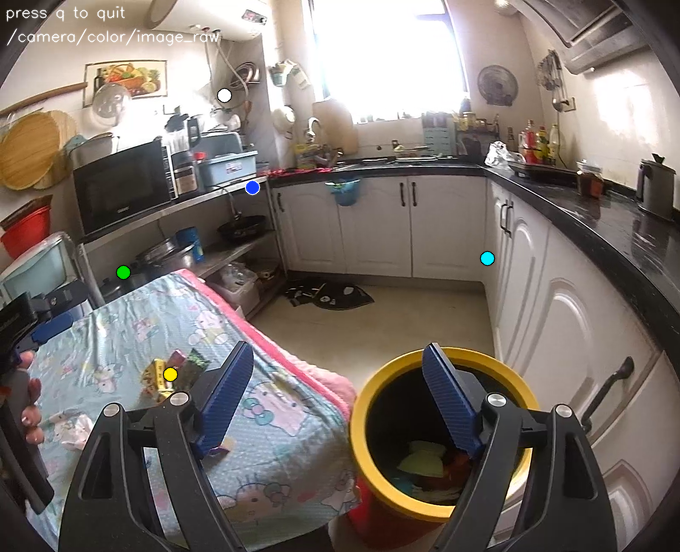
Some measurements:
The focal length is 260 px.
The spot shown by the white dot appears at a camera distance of 5 ft.
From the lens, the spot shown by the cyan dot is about 4 ft away.
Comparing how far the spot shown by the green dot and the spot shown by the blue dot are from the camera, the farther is the spot shown by the blue dot.
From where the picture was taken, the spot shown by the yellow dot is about 1 ft away.
